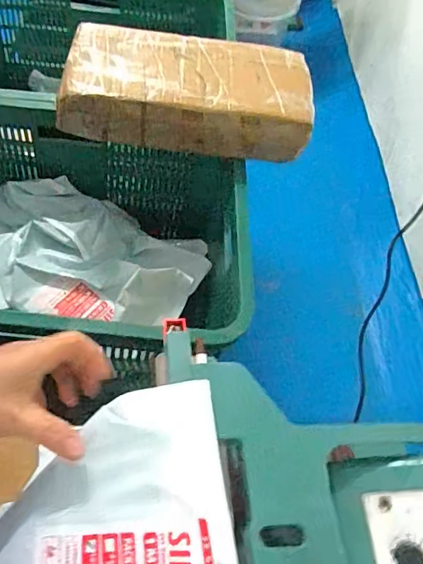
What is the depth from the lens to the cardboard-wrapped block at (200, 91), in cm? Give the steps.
Edge pixels: (61, 78), (314, 111)
Real size across the line of sight: about 36.1 cm
Size in the image = sqrt((314 - 61)^2 + (111 - 78)^2) = 255 px
Focal length: about 480 px
Depth = focal length * real size / size in the image = 480 * 36.1 / 255 = 68.0 cm
